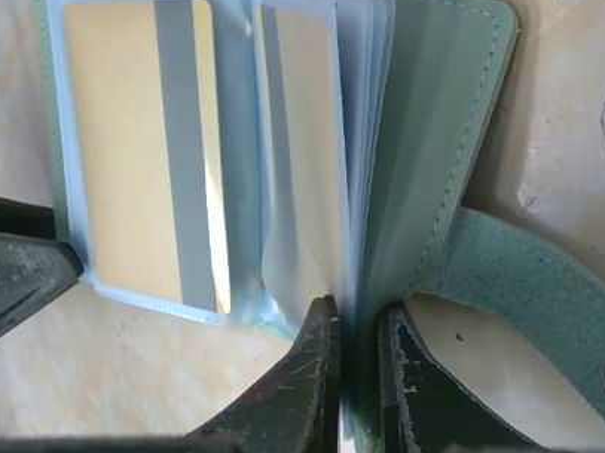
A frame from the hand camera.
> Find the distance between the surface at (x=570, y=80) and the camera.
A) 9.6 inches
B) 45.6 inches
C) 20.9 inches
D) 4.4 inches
D
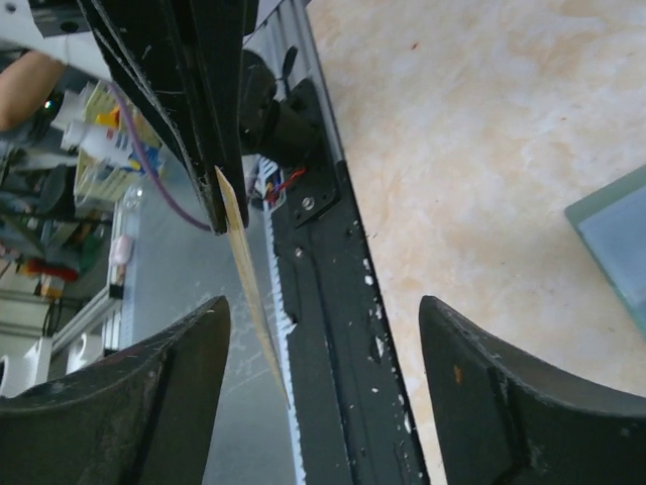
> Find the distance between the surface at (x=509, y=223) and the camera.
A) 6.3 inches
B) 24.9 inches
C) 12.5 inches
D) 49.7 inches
C
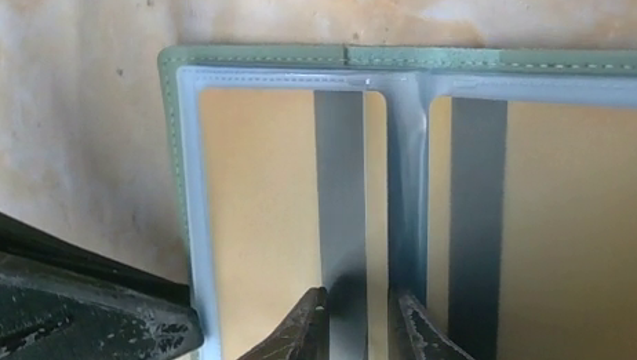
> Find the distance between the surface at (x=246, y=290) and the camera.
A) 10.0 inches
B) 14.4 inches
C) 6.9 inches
C
